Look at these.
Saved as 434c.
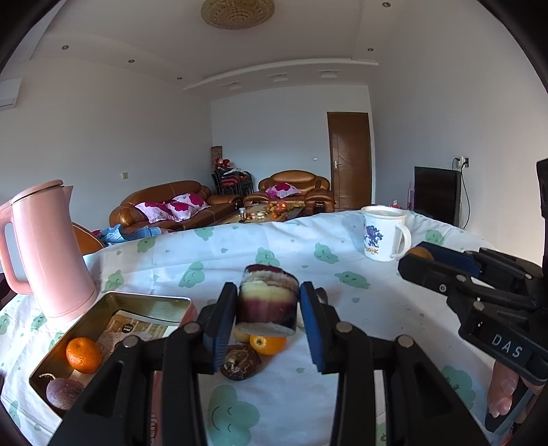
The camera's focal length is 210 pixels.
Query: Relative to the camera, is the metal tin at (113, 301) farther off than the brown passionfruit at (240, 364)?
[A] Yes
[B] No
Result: A
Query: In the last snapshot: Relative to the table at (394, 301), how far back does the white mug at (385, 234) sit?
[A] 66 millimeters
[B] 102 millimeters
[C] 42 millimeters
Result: B
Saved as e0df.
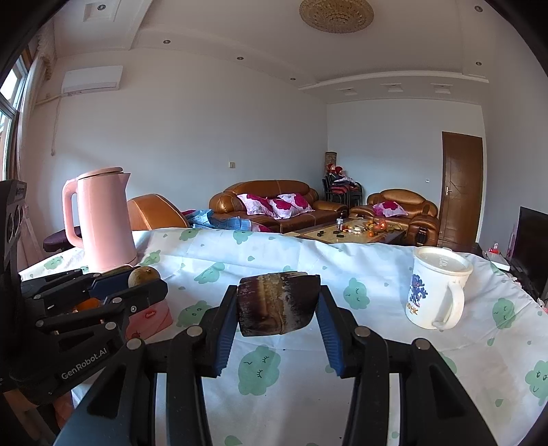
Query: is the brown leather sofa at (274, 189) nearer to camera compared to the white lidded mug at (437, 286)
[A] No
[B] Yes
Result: A
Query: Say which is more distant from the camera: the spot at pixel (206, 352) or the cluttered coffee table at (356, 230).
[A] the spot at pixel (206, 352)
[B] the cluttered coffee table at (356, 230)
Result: B
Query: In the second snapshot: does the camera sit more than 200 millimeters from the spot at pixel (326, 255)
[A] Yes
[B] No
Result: A
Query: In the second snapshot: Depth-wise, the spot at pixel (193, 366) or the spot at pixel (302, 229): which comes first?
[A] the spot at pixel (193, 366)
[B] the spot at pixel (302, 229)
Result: A
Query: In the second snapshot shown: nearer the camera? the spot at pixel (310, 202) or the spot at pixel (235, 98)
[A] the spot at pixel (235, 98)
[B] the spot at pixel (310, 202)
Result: A
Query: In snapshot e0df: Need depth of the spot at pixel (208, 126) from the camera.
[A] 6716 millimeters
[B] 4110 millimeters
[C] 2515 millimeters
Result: C
